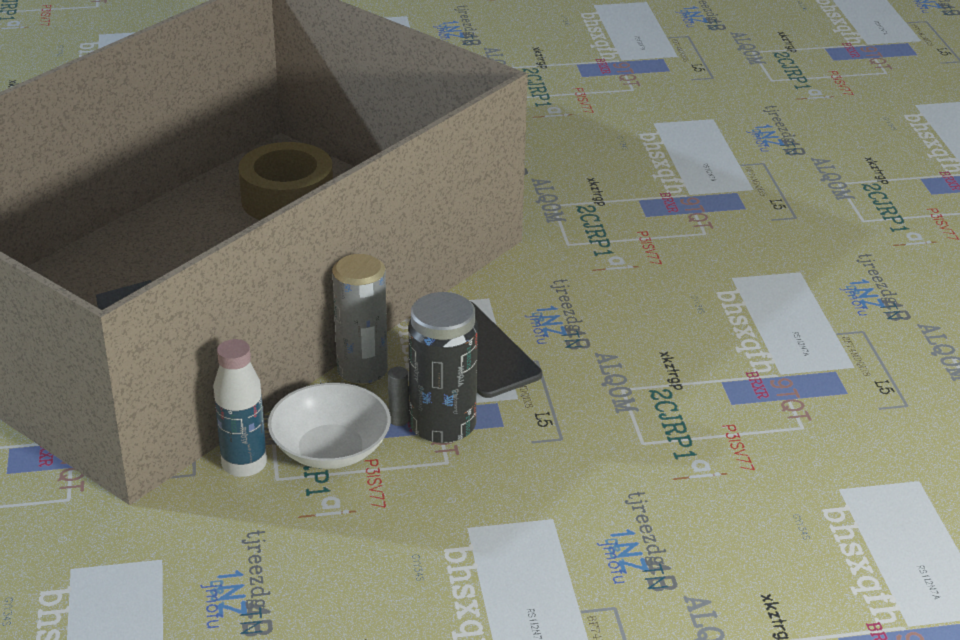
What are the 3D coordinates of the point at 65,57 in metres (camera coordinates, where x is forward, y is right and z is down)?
(2.288, -0.580, -0.367)

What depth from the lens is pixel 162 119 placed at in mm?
1941

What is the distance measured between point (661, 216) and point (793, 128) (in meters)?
0.29

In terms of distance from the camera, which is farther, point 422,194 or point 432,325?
point 422,194

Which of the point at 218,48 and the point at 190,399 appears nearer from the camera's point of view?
the point at 190,399

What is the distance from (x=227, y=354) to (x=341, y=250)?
0.652 feet

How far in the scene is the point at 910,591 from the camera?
147.0cm

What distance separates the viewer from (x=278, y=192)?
6.287 feet

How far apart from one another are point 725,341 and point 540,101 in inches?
22.32

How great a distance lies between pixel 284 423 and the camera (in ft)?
5.31

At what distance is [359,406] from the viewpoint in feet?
5.38

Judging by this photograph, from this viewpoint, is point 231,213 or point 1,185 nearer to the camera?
point 1,185

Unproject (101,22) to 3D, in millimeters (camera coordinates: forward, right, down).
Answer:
(2379, -551, -433)

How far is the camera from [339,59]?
1.98 metres

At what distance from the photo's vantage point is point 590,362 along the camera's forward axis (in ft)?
5.70

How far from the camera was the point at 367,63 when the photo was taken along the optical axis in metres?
1.95

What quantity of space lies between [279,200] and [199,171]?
159 mm
